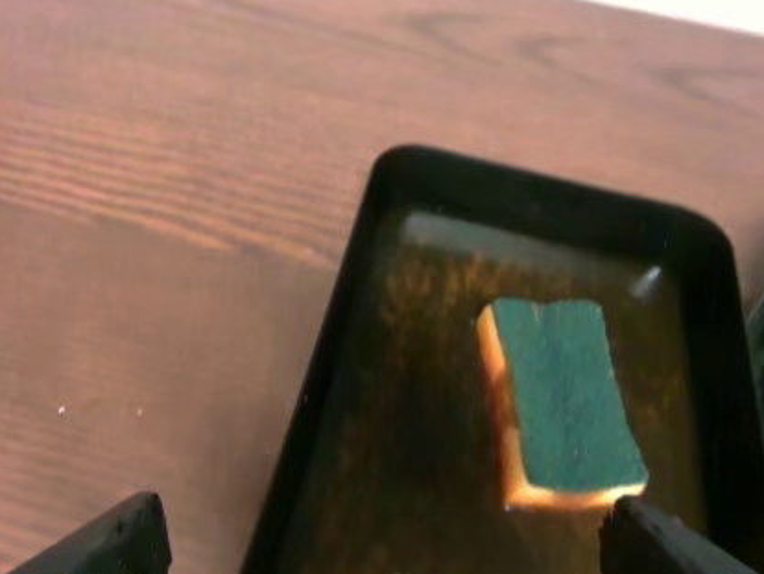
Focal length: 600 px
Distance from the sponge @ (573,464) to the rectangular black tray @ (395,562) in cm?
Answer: 7.8 cm
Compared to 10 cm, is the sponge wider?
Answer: no
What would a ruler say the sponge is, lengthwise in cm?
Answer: 8.8 cm
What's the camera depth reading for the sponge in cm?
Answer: 23.2 cm
